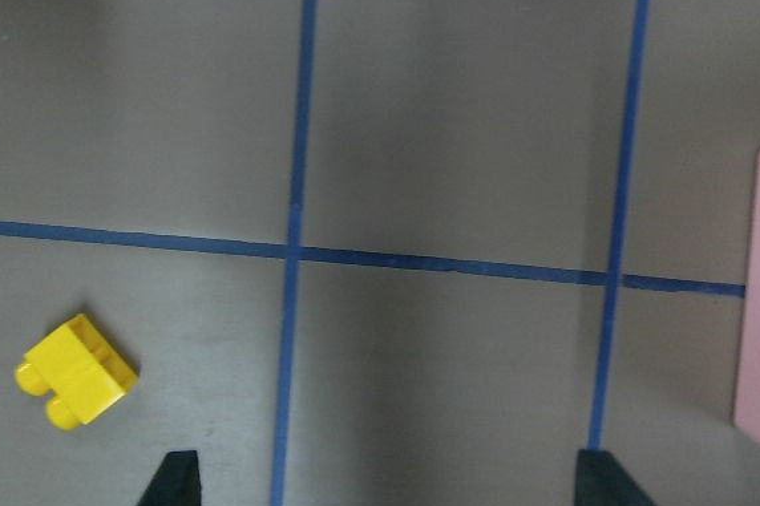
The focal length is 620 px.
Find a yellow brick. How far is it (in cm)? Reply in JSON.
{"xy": [73, 373], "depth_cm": 41.6}
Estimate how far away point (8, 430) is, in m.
0.448
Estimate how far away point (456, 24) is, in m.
0.439
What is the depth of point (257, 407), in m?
0.457
